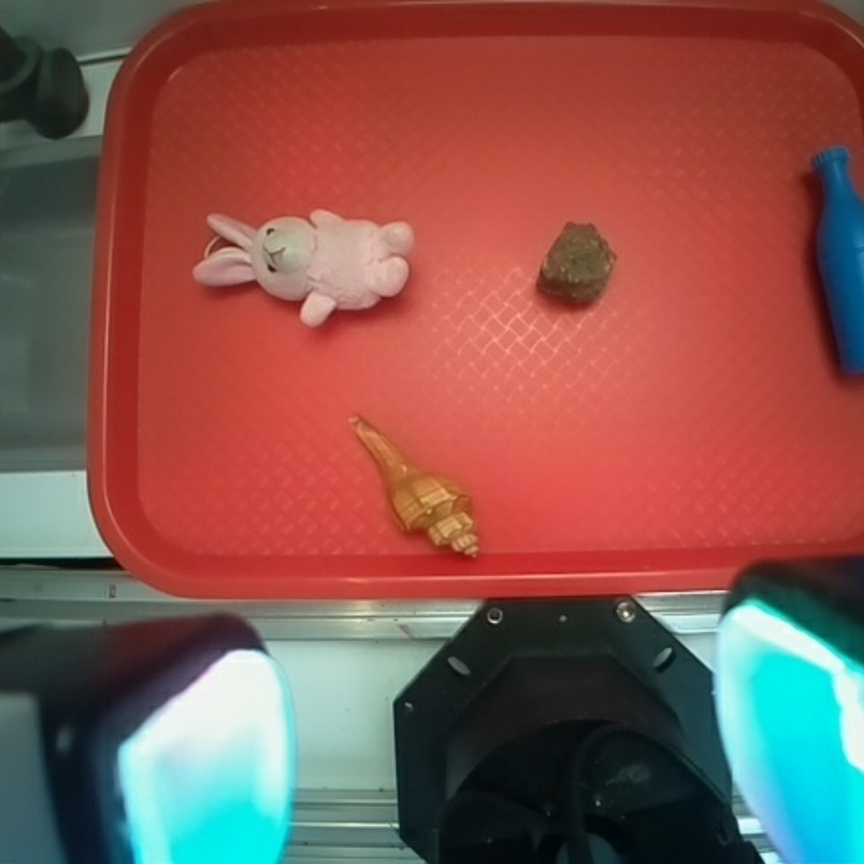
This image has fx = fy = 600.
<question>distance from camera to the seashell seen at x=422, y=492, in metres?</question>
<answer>0.259m</answer>
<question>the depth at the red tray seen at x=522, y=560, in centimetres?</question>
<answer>27.7cm</answer>
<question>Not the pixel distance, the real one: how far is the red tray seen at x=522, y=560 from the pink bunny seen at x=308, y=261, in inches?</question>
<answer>6.5in</answer>
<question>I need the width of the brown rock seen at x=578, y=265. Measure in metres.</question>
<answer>0.030m</answer>
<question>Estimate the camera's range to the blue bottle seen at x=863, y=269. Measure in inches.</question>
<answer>10.6in</answer>
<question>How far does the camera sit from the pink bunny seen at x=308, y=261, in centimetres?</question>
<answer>25.5cm</answer>
